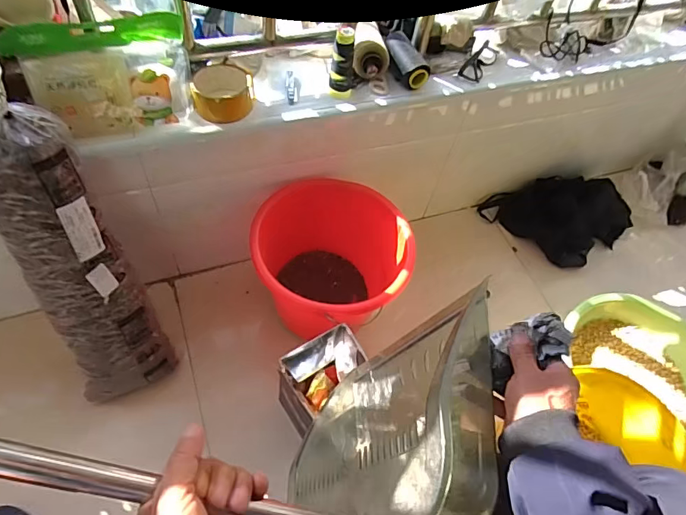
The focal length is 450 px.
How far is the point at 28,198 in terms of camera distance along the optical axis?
21.45 inches

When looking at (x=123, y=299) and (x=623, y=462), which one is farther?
(x=123, y=299)

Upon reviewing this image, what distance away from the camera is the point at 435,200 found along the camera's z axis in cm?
106.9

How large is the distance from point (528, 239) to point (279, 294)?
665 millimetres

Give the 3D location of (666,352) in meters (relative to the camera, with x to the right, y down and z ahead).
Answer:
(0.686, 0.202, 0.958)

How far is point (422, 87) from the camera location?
79.9cm

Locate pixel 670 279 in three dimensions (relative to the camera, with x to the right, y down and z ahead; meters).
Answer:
(0.809, 0.054, 1.115)

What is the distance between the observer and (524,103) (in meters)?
1.450

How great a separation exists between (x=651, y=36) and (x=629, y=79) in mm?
672

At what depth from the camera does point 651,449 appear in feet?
2.325

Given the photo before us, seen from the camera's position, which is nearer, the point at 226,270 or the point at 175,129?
the point at 175,129

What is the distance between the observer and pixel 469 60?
2.744 feet

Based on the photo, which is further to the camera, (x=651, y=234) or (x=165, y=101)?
(x=651, y=234)

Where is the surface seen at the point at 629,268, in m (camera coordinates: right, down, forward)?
(0.707, 0.027, 1.114)

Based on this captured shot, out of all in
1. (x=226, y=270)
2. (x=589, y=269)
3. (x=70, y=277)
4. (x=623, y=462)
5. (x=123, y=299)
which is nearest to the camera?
(x=623, y=462)

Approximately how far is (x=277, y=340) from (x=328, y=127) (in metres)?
0.435

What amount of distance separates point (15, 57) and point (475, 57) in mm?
726

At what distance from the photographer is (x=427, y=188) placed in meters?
1.023

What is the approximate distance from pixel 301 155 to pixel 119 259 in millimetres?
335

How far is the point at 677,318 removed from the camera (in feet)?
3.044

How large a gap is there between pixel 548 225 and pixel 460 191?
0.729 feet

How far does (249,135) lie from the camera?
720 millimetres

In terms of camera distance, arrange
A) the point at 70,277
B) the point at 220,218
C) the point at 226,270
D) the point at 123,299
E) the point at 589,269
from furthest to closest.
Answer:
the point at 589,269 > the point at 226,270 > the point at 220,218 > the point at 123,299 > the point at 70,277
